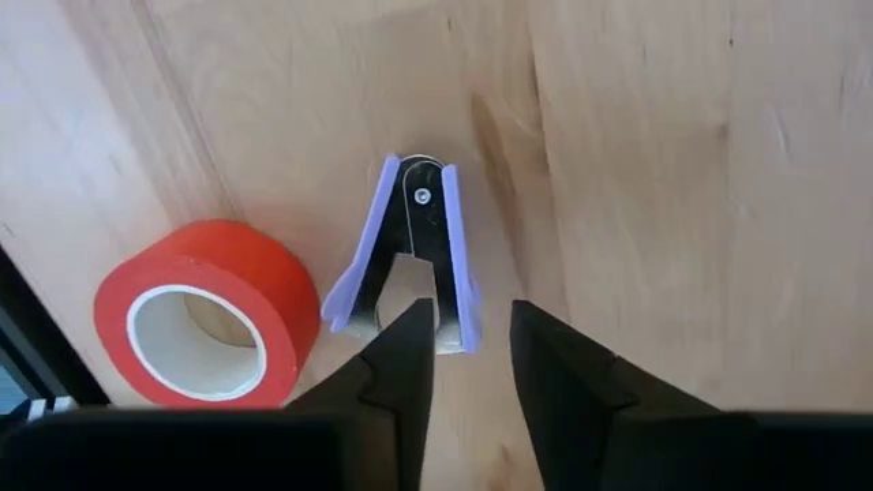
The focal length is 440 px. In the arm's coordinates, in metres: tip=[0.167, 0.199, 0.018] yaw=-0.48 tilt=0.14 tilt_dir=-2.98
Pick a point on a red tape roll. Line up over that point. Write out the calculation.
Red tape roll: at (205, 313)
Going straight down, the gripper lands at: (478, 299)
Offset right in the picture: about -0.094 m
Offset up in the picture: about -0.024 m
Picture right, in the arm's axes = (cos(yaw), sin(yaw)) = (cos(-0.48), sin(-0.48)) = (0.887, -0.462)
Picture up, in the arm's axes = (-sin(yaw), cos(yaw)) = (0.462, 0.887)
Move = offset right * picture right + offset up * picture up = -0.094 * (0.887, -0.462) + (-0.024) * (0.462, 0.887) = (-0.094, 0.022) m
New position = tip + move = (0.167, 0.199) + (-0.094, 0.022) = (0.073, 0.221) m
Length of the move = sqrt((-0.094)^2 + 0.022^2) = 0.097 m
Lined up before the move (within 0.02 m)? 0.097 >= 0.02, so no
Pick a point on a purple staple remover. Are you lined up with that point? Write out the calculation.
Purple staple remover: at (409, 247)
Going straight down, the gripper lands at: (478, 299)
Offset right in the picture: about -0.019 m
Offset up in the picture: about 0.010 m
Picture right, in the arm's axes = (cos(yaw), sin(yaw)) = (cos(-0.48), sin(-0.48)) = (0.887, -0.462)
Picture up, in the arm's axes = (-sin(yaw), cos(yaw)) = (0.462, 0.887)
Move = offset right * picture right + offset up * picture up = -0.019 * (0.887, -0.462) + 0.010 * (0.462, 0.887) = (-0.012, 0.018) m
New position = tip + move = (0.167, 0.199) + (-0.012, 0.018) = (0.155, 0.217) m
Length of the move = sqrt((-0.012)^2 + 0.018^2) = 0.022 m
Lined up (within 0.02 m)? 0.022 >= 0.02, so no
